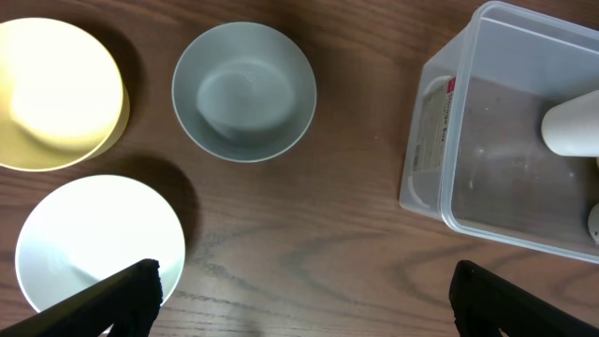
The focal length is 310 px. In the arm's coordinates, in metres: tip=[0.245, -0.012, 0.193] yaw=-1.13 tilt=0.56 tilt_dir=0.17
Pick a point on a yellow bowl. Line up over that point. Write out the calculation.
Yellow bowl: pixel (63, 92)
Spot straight below the gripper: (264, 220)
Error right in the picture ≈ -0.186 m
Error up in the picture ≈ 0.115 m
Picture right, in the arm's axes = (cos(yaw), sin(yaw)) = (cos(-1.13), sin(-1.13)) = (0.427, -0.904)
Picture up, in the arm's axes = (-sin(yaw), cos(yaw)) = (0.904, 0.427)
Move = error right × picture right + error up × picture up = -0.186 × (0.427, -0.904) + 0.115 × (0.904, 0.427) = (0.025, 0.217) m
New position = tip + move = (0.245, -0.012) + (0.025, 0.217) = (0.270, 0.205) m
Length of the move = √(0.025² + 0.217²) = 0.218 m
Lined up to begin with (within 0.02 m)? 0.218 ≥ 0.02, so no
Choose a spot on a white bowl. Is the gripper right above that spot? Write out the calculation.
White bowl: pixel (103, 225)
Spot straight below the gripper: (264, 220)
Error right in the picture ≈ -0.145 m
Error up in the picture ≈ -0.005 m
Picture right, in the arm's axes = (cos(yaw), sin(yaw)) = (cos(-1.13), sin(-1.13)) = (0.427, -0.904)
Picture up, in the arm's axes = (-sin(yaw), cos(yaw)) = (0.904, 0.427)
Move = error right × picture right + error up × picture up = -0.145 × (0.427, -0.904) + (-0.005) × (0.904, 0.427) = (-0.066, 0.129) m
New position = tip + move = (0.245, -0.012) + (-0.066, 0.129) = (0.179, 0.117) m
Length of the move = √((-0.066)² + 0.129²) = 0.145 m
Lined up (within 0.02 m)? 0.145 ≥ 0.02, so no
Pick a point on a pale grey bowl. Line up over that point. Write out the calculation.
Pale grey bowl: pixel (244, 82)
Spot straight below the gripper: (264, 220)
Error right in the picture ≈ -0.023 m
Error up in the picture ≈ 0.134 m
Picture right, in the arm's axes = (cos(yaw), sin(yaw)) = (cos(-1.13), sin(-1.13)) = (0.427, -0.904)
Picture up, in the arm's axes = (-sin(yaw), cos(yaw)) = (0.904, 0.427)
Move = error right × picture right + error up × picture up = -0.023 × (0.427, -0.904) + 0.134 × (0.904, 0.427) = (0.111, 0.078) m
New position = tip + move = (0.245, -0.012) + (0.111, 0.078) = (0.356, 0.066) m
Length of the move = √(0.111² + 0.078²) = 0.136 m
Lined up to begin with (within 0.02 m)? 0.136 ≥ 0.02, so no
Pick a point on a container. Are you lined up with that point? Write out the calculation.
Container: pixel (510, 193)
Spot straight below the gripper: (264, 220)
Error right in the picture ≈ 0.273 m
Error up in the picture ≈ 0.030 m
Picture right, in the arm's axes = (cos(yaw), sin(yaw)) = (cos(-1.13), sin(-1.13)) = (0.427, -0.904)
Picture up, in the arm's axes = (-sin(yaw), cos(yaw)) = (0.904, 0.427)
Move = error right × picture right + error up × picture up = 0.273 × (0.427, -0.904) + 0.030 × (0.904, 0.427) = (0.144, -0.234) m
New position = tip + move = (0.245, -0.012) + (0.144, -0.234) = (0.389, -0.246) m
Length of the move = √(0.144² + (-0.234)²) = 0.275 m
Lined up (within 0.02 m)? 0.275 ≥ 0.02, so no
